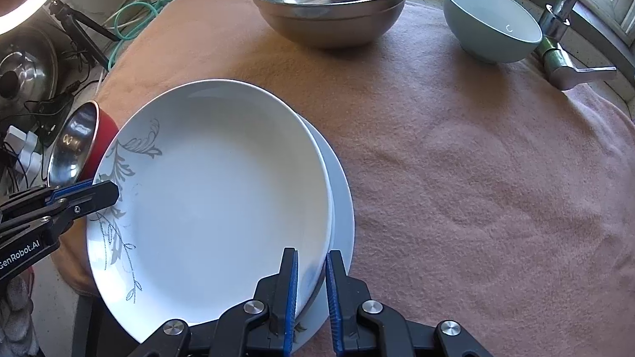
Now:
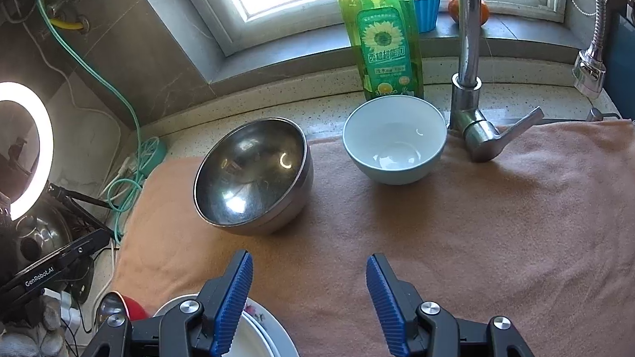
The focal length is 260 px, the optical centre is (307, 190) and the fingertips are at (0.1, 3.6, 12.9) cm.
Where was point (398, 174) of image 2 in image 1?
[497, 36]
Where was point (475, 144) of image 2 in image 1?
[554, 66]
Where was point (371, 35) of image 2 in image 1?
out of view
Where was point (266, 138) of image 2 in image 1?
out of view
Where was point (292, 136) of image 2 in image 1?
out of view
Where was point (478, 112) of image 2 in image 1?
[559, 45]
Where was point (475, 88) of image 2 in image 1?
[565, 23]
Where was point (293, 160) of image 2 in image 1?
out of view
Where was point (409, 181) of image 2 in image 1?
[497, 59]
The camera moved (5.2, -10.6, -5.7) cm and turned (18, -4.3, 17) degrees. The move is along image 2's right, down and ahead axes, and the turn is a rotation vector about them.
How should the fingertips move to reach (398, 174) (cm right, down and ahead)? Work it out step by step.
In image 1: (497, 36)
Lens distortion: too large to triangulate
Depth ≈ 22.7 cm
Right of the camera ≈ 8.3 cm
Down from the camera ≈ -1.5 cm
From the fingertips = (right, down, depth) - fingertips = (8.3, -1.5, 22.7) - (0.1, 3.6, 12.9) = (8.2, -5.1, 9.8) cm
Would closing now pinch that exact spot? no
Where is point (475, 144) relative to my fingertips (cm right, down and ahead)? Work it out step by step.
In image 1: (554, 66)
Lens distortion: too large to triangulate
Depth ≈ 23.3 cm
Right of the camera ≈ 18.1 cm
Down from the camera ≈ -5.0 cm
From the fingertips = (right, down, depth) - fingertips = (18.1, -5.0, 23.3) - (0.1, 3.6, 12.9) = (18.0, -8.6, 10.4) cm
Would closing now pinch that exact spot? no
